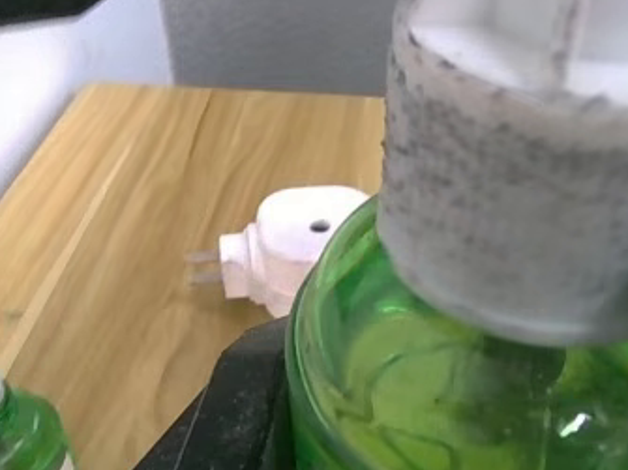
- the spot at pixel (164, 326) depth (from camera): 34.4 cm
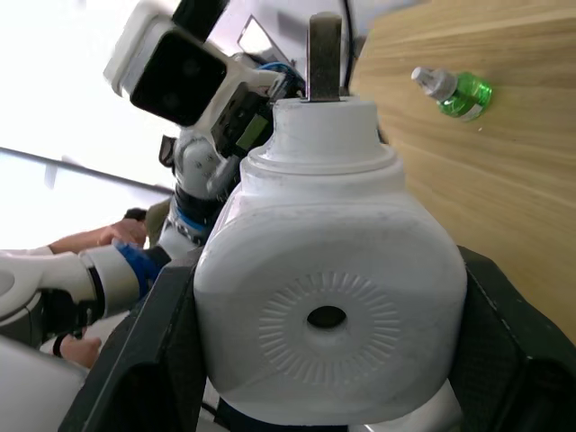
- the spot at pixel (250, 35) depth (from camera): 92.0 cm
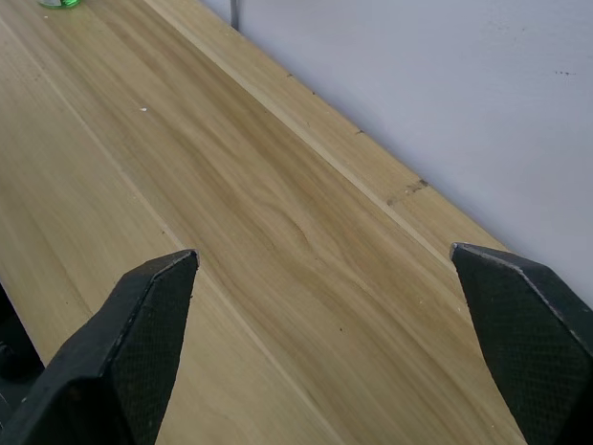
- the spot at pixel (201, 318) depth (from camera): 22.8 cm
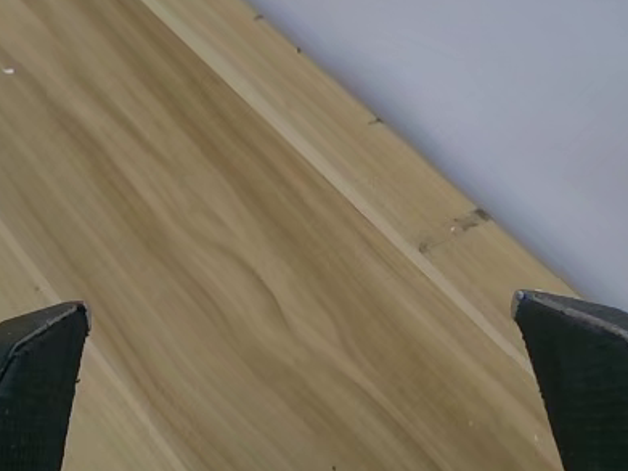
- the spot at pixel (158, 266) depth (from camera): 27.4 cm
